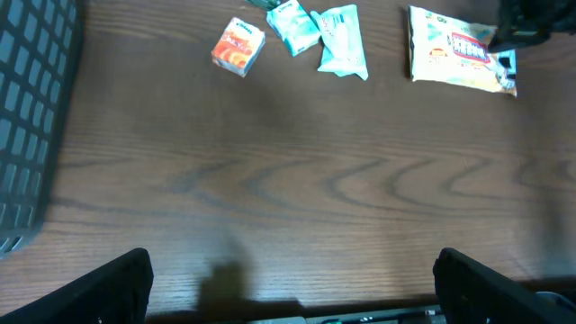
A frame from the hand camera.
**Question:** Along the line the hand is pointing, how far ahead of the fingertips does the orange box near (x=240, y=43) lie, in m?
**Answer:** about 0.380m

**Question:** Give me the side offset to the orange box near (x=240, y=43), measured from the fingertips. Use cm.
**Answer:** left by 7.0cm

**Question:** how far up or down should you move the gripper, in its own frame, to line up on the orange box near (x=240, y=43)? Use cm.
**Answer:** up by 4.2cm

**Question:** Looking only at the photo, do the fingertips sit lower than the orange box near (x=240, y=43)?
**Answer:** yes

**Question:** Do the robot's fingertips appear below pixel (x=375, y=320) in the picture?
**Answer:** no

